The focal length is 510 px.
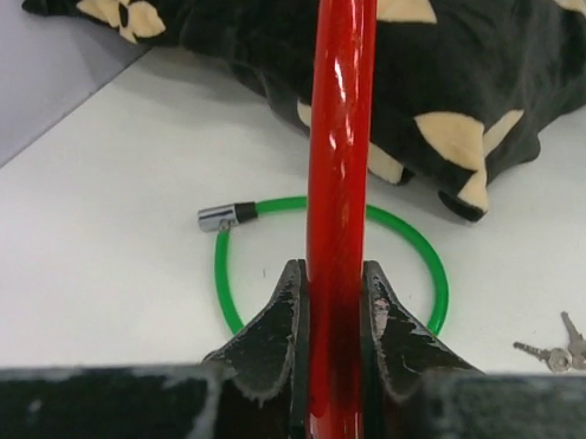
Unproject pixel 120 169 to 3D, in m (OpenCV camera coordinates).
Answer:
(-0.201, -0.059, 0.623)

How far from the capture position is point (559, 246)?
17.56 inches

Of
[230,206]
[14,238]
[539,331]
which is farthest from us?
[14,238]

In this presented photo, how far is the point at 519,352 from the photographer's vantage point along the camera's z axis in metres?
0.39

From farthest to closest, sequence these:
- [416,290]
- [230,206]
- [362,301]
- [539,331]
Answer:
[230,206] > [416,290] > [539,331] > [362,301]

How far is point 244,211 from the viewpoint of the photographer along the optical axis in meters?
0.52

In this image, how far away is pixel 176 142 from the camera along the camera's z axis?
2.100ft

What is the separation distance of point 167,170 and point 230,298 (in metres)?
0.21

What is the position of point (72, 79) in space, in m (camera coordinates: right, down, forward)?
(-0.307, -0.197, 0.747)

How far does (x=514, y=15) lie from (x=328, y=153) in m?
0.44

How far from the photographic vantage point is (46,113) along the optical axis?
72.8cm

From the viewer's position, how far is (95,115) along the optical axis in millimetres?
708

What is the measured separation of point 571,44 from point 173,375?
605 mm

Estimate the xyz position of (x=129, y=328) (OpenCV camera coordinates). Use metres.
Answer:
(-0.143, 0.096, 0.473)

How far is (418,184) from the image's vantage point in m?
0.53

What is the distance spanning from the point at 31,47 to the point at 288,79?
1.222 ft

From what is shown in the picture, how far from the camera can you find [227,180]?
57.9 cm

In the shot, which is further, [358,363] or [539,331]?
[539,331]

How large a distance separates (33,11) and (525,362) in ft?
2.25

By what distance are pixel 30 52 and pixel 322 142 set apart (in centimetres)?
69.6

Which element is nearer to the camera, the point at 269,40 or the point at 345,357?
the point at 345,357

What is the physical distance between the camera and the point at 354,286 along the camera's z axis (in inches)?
4.54

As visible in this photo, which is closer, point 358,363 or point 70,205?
point 358,363
